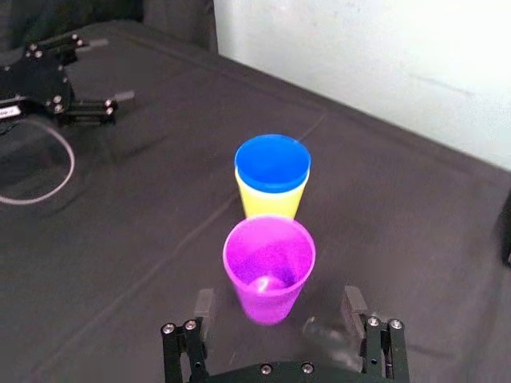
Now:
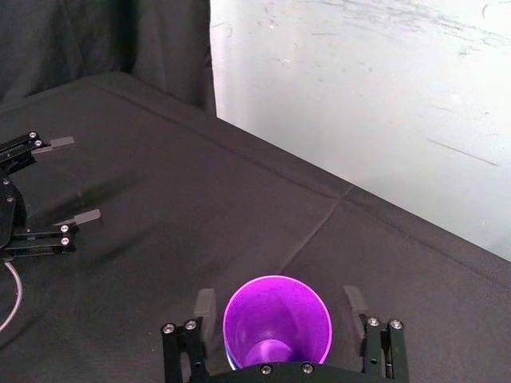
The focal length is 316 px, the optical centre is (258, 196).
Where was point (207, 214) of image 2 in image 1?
[214, 124]
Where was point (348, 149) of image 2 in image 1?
[340, 91]
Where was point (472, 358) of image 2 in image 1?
[426, 213]
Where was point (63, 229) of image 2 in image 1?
[107, 103]
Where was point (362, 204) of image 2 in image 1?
[346, 116]
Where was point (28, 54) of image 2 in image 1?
out of view
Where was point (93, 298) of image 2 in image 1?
[124, 180]
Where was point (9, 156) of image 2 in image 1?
[59, 51]
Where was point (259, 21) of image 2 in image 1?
out of view
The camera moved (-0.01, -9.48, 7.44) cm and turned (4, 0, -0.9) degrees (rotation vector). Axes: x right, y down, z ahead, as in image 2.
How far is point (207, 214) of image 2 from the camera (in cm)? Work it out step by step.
Match in image 1: (214, 124)
Lens distortion: small
With the camera's turn undone = (214, 124) rotated by (-4, 0, 0.9) degrees = (216, 146)
Parallax in y = 146 − 214 = -68 px
Pixels from centre = 146 − 196 = -50 px
Depth = (focal length × move down − pixels from centre × move ahead) ÷ parallax = (316 × (-9.48) − (-50) × 7.44) ÷ (-68) = (-2995.68 − (-372)) ÷ (-68) = -2623.68 ÷ (-68) = 38.6 cm
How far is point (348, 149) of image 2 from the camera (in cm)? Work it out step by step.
Match in image 1: (340, 91)
Lens distortion: small
With the camera's turn undone = (340, 91) rotated by (-4, 0, 0.9) degrees = (340, 116)
Parallax in y = 116 − 149 = -33 px
Pixels from centre = 116 − 196 = -80 px
Depth = (focal length × move down − pixels from centre × move ahead) ÷ parallax = (316 × (-9.48) − (-80) × 7.44) ÷ (-33) = (-2995.68 − (-595.2)) ÷ (-33) = -2400.48 ÷ (-33) = 72.7 cm
